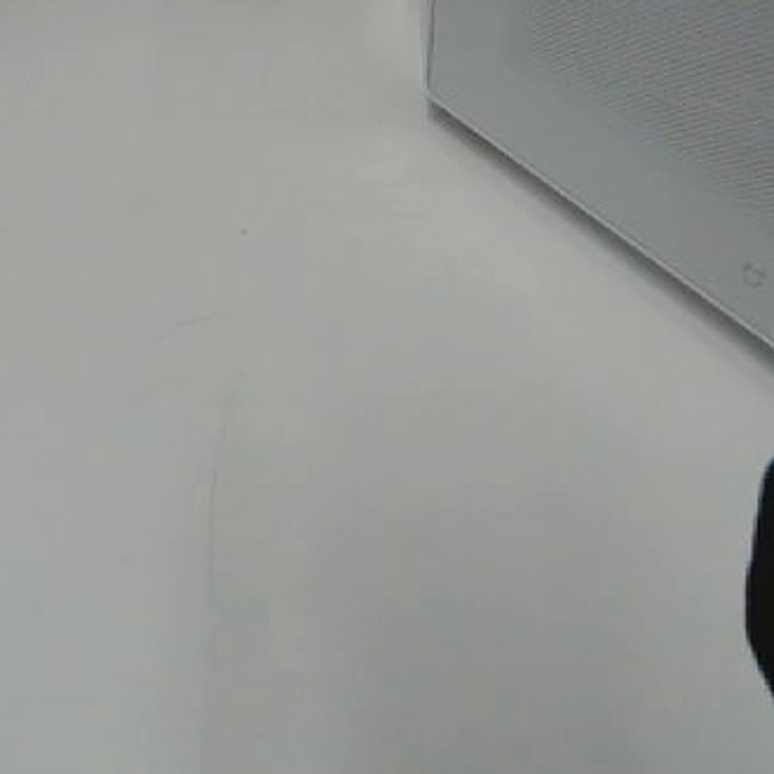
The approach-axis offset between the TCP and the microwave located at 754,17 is 9.6 inches.
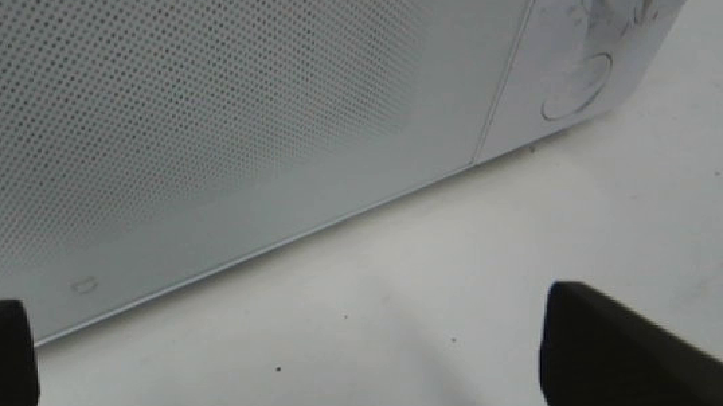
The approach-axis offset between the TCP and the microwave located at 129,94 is 3.4 inches.
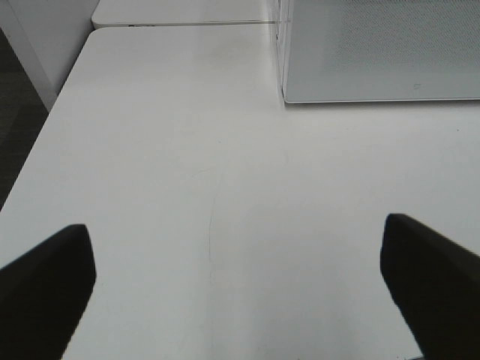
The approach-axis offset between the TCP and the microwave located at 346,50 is 15.1 inches.
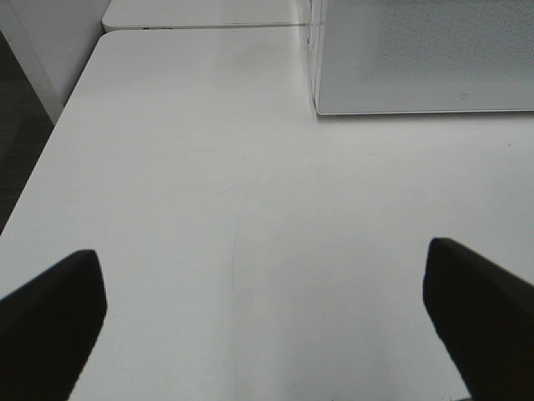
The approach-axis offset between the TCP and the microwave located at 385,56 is 15.2 inches.
